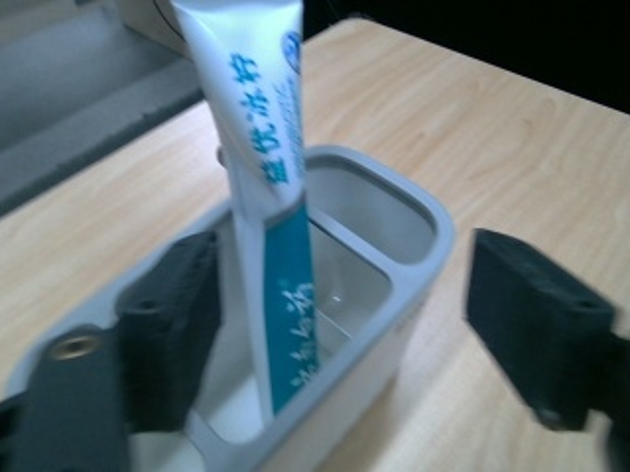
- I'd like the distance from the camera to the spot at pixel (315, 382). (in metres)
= 0.12
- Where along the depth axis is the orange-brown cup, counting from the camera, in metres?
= Not in frame
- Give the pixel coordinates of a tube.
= (268, 148)
